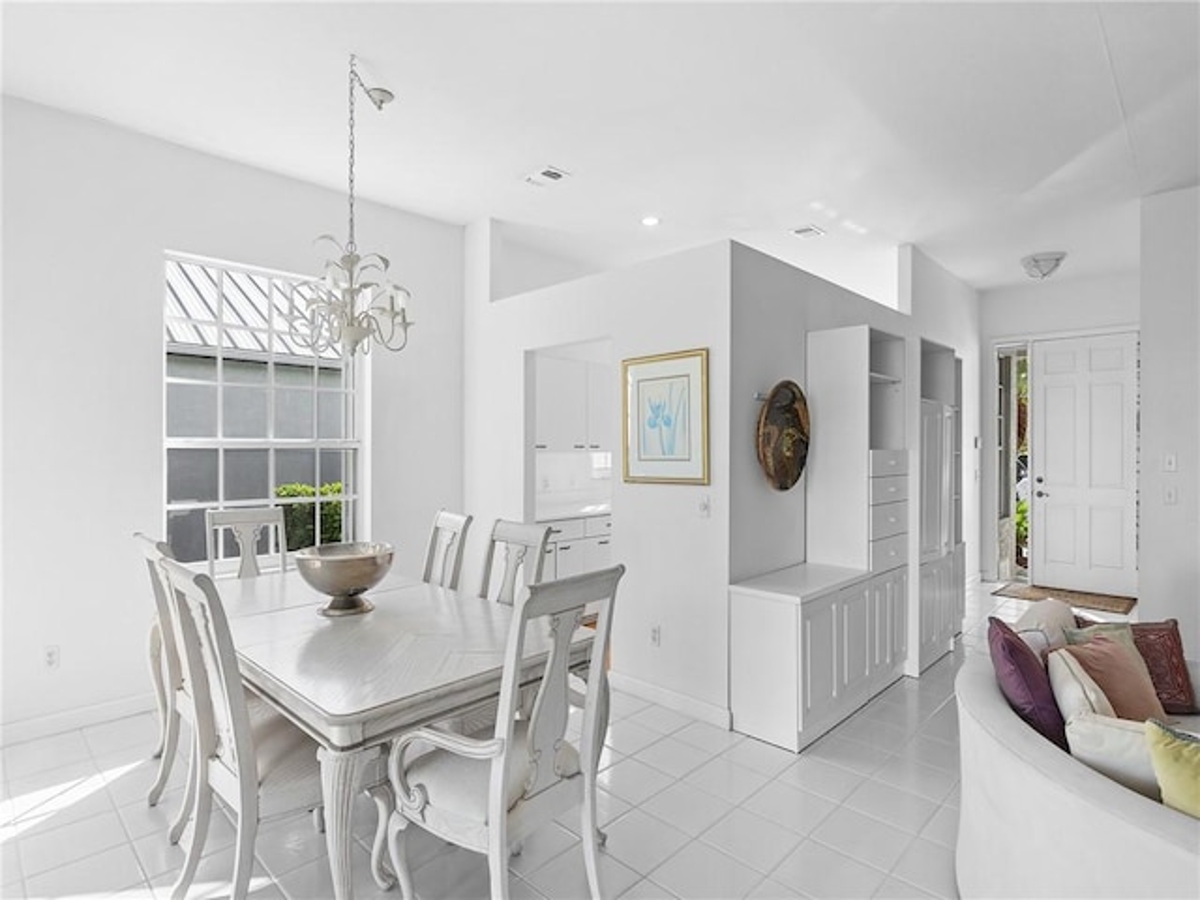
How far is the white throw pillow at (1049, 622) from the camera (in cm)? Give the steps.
Endpoints: (1026, 608), (1076, 627)
Actual size ≈ 20.6 cm
Size in the image = √((1076 - 1026)² + (627 - 608)²) = 53 px
Focal length ≈ 670 px
Depth = focal length × actual size / size in the image = 670 × 20.6 / 53 = 260.4 cm
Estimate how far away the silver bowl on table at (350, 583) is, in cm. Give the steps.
Endpoints: (294, 560), (393, 560)
Actual size ≈ 38.1 cm
Size in the image = 393 - 294 = 99 px
Depth = focal length × actual size / size in the image = 670 × 38.1 / 99 = 257.8 cm
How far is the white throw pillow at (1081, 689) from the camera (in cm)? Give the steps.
Endpoints: (1061, 647), (1110, 717)
Actual size ≈ 24.6 cm
Size in the image = √((1110 - 1061)² + (717 - 647)²) = 85 px
Depth = focal length × actual size / size in the image = 670 × 24.6 / 85 = 193.9 cm
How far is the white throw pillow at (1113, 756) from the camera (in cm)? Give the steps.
Endpoints: (1066, 724), (1160, 799)
Actual size ≈ 28.5 cm
Size in the image = √((1160 - 1066)² + (799 - 724)²) = 120 px
Depth = focal length × actual size / size in the image = 670 × 28.5 / 120 = 159.1 cm
